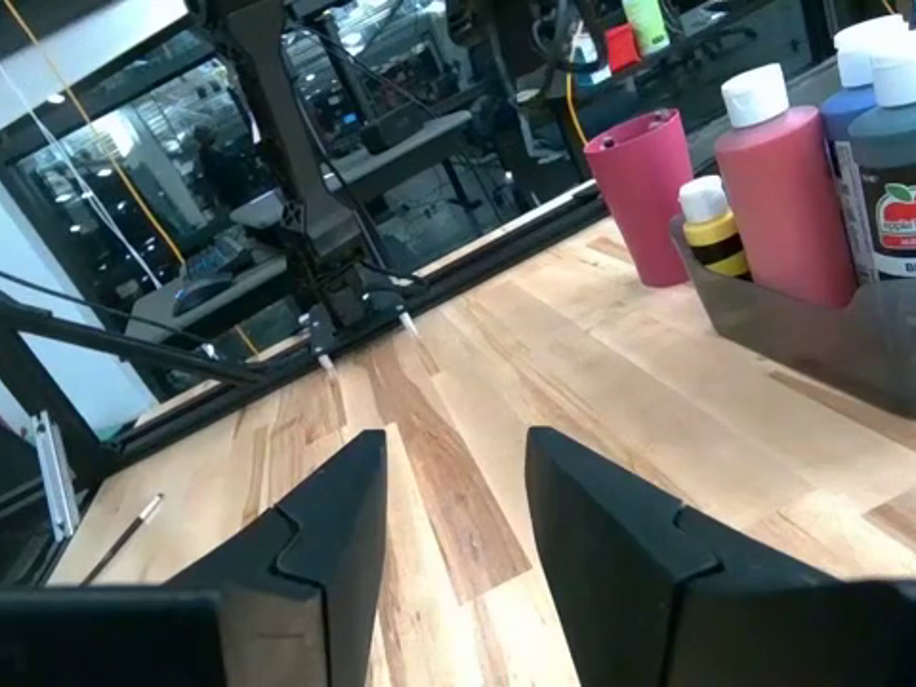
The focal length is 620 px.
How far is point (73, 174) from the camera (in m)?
3.600
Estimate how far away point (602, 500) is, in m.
0.075
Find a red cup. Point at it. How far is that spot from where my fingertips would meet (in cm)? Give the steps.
Where the fingertips would meet: pixel (470, 452), depth: about 10.9 cm
Red cup: pixel (638, 159), depth: about 48.0 cm
Ahead = object depth - fingertip depth = 48.0 - 10.9 = 37.1 cm
Right of the fingertips: about 16.7 cm
Down from the fingertips: about -16.5 cm
Distance = sqrt(ahead^2 + right^2 + down^2) = sqrt(37.1^2 + 16.7^2 + (-16.5)^2) = 43.9 cm
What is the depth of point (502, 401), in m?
0.491
